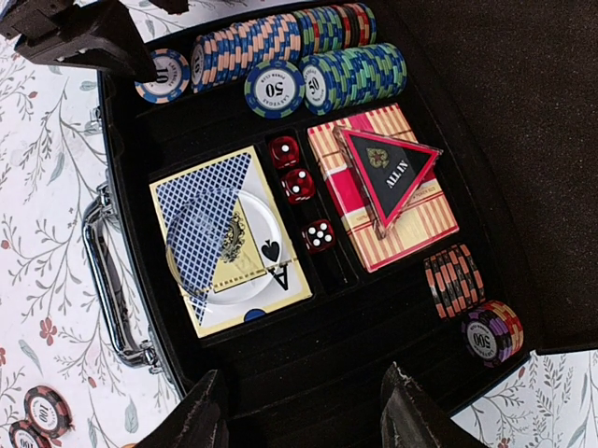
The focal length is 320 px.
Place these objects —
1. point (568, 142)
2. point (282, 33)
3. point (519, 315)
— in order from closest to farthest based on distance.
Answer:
1. point (568, 142)
2. point (519, 315)
3. point (282, 33)

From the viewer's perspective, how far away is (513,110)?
14.9 cm

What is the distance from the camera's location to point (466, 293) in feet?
0.500

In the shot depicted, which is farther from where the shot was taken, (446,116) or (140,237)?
(446,116)

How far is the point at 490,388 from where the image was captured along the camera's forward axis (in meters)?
0.151

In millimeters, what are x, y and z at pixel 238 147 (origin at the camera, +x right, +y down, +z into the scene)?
(-35, -43, 177)

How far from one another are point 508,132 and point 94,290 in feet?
0.899

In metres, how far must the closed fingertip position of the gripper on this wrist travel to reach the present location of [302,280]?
0.072

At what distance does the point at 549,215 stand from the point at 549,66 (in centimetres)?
8.4

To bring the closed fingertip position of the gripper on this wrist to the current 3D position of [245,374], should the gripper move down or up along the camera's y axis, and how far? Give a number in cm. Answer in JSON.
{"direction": "down", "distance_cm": 3.5}

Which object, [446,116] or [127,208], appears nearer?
[127,208]

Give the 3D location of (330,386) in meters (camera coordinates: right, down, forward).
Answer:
(0.018, 0.095, 0.167)

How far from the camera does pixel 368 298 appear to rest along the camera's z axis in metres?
0.182

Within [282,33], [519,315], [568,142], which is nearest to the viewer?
[568,142]

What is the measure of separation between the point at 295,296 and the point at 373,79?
13.4 centimetres

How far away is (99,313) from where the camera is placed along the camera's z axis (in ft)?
0.561

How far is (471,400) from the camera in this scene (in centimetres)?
14.9

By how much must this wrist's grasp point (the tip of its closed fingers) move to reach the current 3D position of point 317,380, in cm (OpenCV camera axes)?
(0.8, 3.5, 6.7)

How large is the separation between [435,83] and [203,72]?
148 millimetres

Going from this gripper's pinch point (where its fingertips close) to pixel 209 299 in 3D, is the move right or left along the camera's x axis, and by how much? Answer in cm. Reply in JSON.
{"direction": "left", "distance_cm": 4.7}

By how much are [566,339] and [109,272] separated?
0.292m

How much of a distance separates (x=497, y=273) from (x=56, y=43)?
260mm

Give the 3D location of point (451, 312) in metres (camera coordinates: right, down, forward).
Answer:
(0.081, 0.048, 0.153)

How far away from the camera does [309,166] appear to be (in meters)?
0.184

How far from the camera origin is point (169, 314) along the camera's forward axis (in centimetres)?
14.6

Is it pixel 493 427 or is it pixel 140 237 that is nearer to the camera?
pixel 140 237

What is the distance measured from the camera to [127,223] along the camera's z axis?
147mm
